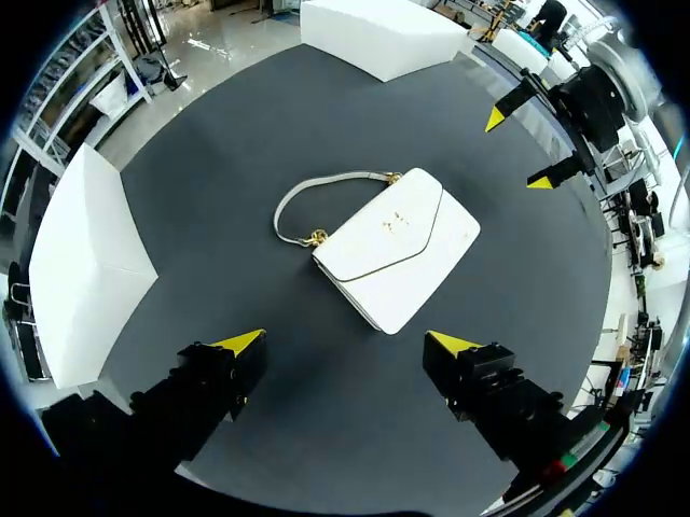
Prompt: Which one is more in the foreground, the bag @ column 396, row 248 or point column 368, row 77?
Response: the bag @ column 396, row 248

